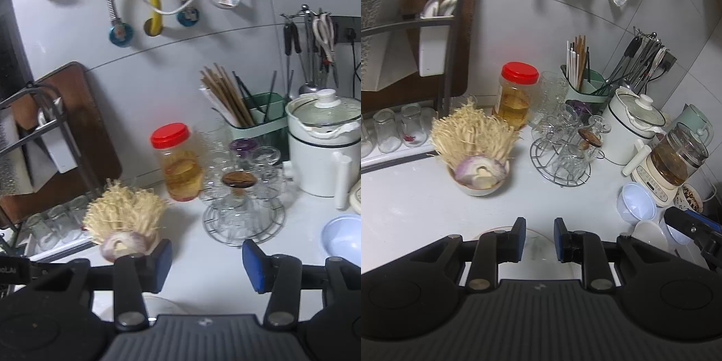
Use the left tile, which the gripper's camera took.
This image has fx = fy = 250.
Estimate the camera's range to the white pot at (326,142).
It's roughly 41.7 cm from the lens.
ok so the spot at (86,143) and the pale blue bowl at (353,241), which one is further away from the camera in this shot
The spot at (86,143) is further away.
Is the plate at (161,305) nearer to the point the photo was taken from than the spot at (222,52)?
Yes
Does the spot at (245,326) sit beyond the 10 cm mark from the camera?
No
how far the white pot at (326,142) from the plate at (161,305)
Around 40.3 cm.
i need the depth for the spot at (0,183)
Around 44.7 cm.
